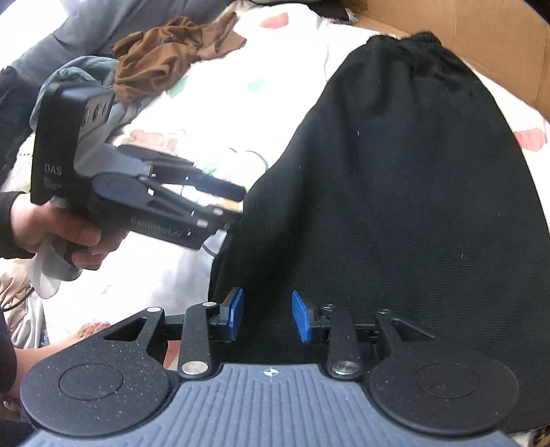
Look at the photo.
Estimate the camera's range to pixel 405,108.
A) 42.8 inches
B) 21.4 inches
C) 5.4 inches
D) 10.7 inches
D)
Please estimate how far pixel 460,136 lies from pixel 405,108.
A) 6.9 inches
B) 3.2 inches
B)
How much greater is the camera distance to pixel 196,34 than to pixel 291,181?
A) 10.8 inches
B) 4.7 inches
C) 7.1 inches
A)
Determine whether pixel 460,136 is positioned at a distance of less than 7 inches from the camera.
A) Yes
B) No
B)
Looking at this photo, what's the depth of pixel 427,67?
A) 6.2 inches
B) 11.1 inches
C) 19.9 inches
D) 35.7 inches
B)
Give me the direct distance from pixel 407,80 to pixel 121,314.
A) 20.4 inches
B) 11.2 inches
A)
